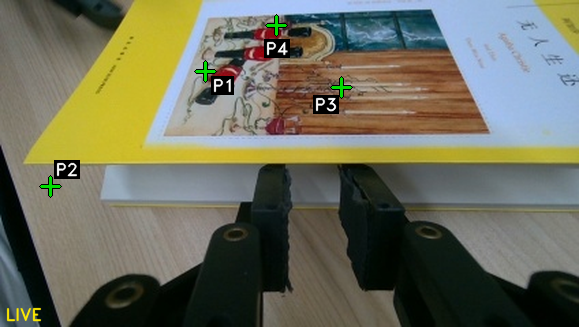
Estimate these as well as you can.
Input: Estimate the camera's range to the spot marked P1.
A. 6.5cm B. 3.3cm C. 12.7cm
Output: C
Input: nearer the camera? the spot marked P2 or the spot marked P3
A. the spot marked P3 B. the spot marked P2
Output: A
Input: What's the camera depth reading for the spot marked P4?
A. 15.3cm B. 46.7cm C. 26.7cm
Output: A
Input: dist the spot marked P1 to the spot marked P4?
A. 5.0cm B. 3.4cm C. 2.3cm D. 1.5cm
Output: A
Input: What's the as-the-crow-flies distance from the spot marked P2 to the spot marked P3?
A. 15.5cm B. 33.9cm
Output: A
